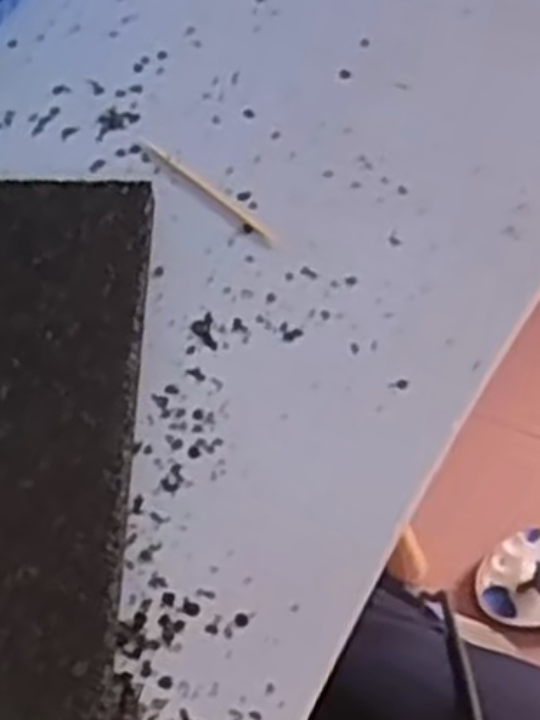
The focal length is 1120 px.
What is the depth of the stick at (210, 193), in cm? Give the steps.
Opposite edges: (141, 141), (273, 240)
Real size ≈ 5.2 cm
Apparent size = √((273 - 141)² + (240 - 141)²) = 165 px
Depth = focal length × real size / apparent size = 1120 × 5.2 / 165 = 35.3 cm
